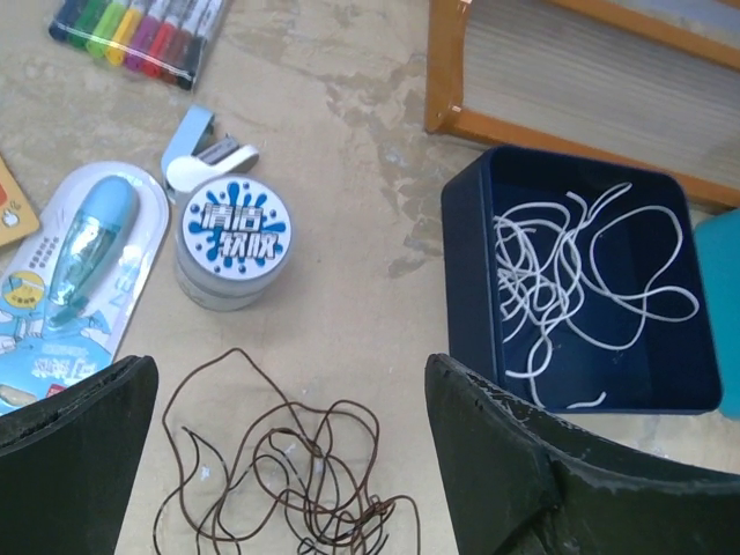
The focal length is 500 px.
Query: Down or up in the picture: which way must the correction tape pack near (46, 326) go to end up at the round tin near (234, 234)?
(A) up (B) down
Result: A
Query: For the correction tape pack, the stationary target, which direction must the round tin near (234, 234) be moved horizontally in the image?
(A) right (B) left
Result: B
